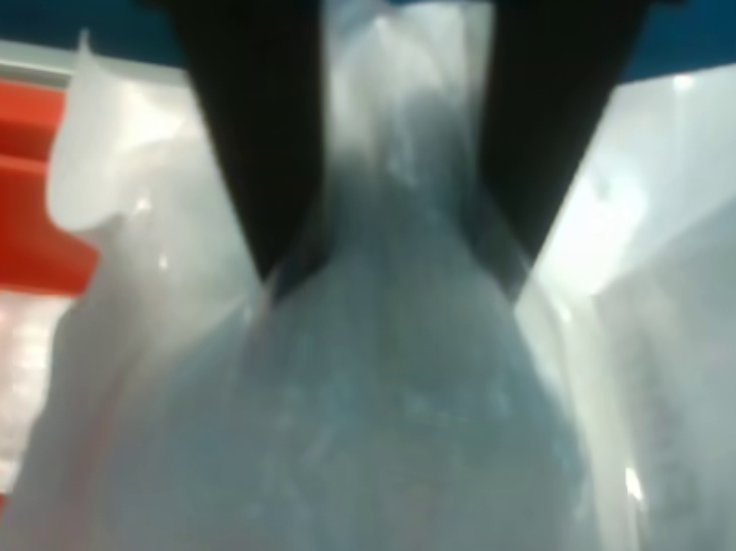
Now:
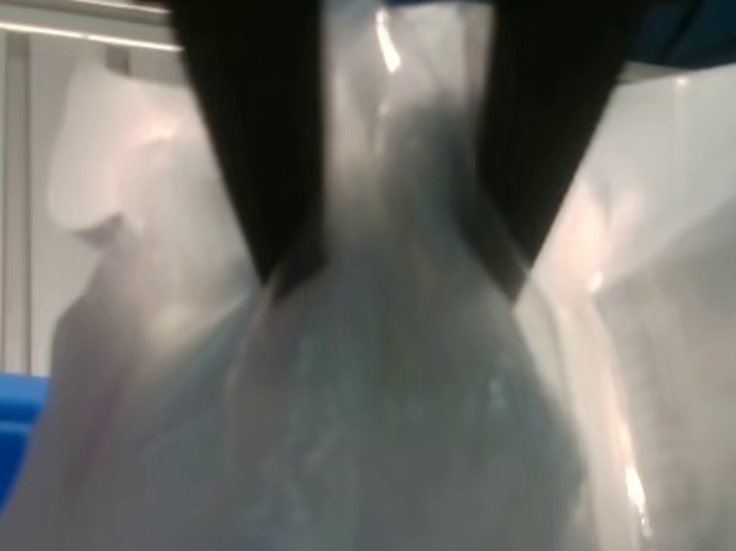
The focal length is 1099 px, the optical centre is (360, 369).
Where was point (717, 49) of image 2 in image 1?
out of view
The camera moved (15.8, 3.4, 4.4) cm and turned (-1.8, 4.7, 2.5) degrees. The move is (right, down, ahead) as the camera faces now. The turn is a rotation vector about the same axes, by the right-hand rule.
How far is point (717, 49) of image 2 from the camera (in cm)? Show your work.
Same point in image 1: out of view, so can't triangulate
Estimated depth ≈ 64.2 cm
